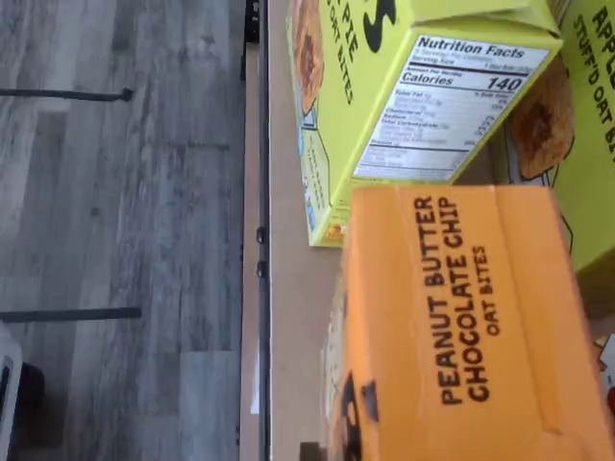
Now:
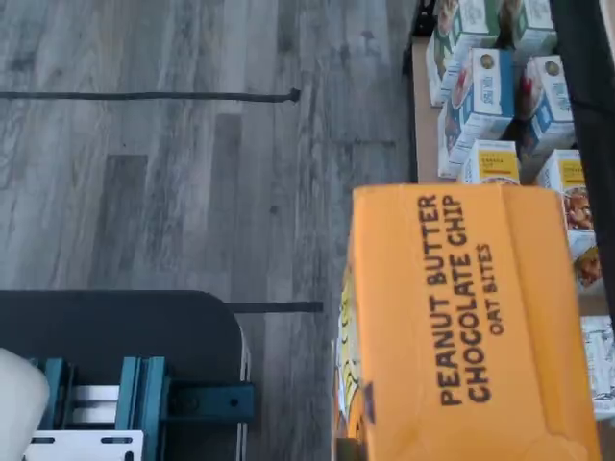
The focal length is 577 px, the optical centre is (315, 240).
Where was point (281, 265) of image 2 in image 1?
[98, 269]
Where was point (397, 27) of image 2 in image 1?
[238, 33]
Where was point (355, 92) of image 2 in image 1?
[191, 95]
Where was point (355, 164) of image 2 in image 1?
[186, 166]
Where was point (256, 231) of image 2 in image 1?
[73, 234]
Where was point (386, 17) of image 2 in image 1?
[228, 23]
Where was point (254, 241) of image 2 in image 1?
[70, 244]
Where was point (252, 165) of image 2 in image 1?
[74, 165]
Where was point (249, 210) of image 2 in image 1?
[67, 212]
